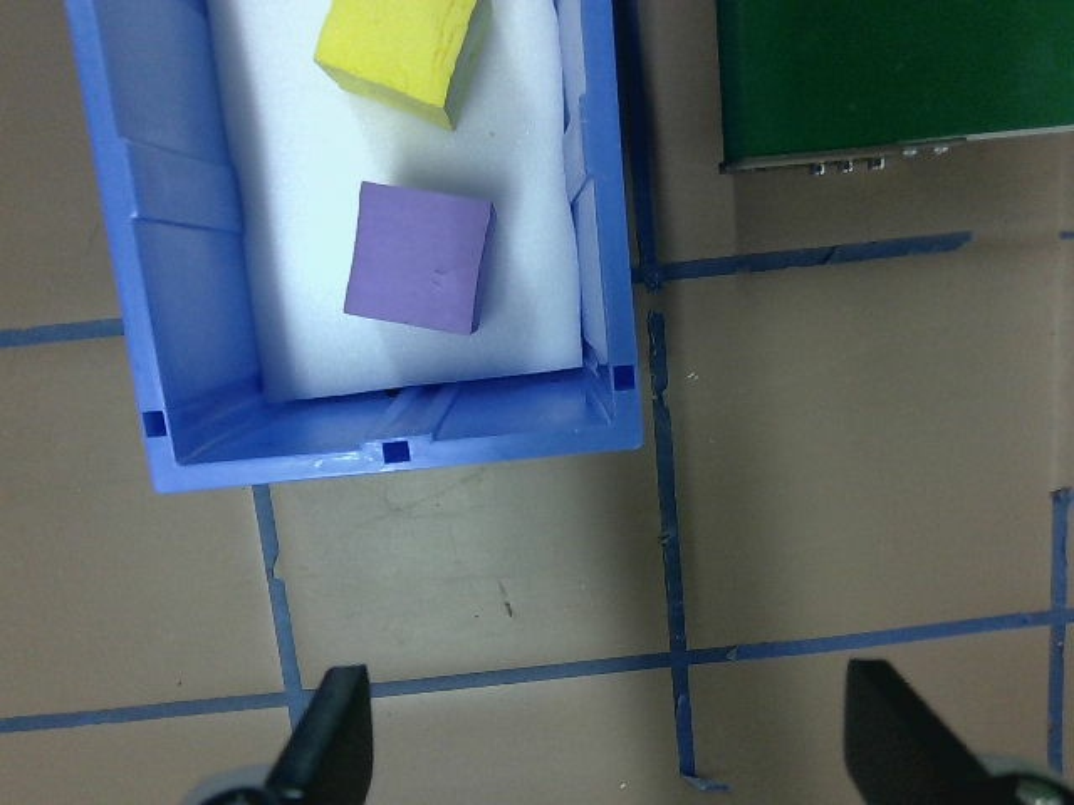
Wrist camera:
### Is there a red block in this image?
No.

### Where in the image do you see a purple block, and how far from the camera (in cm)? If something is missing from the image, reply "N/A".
<420, 259>, 34.5 cm

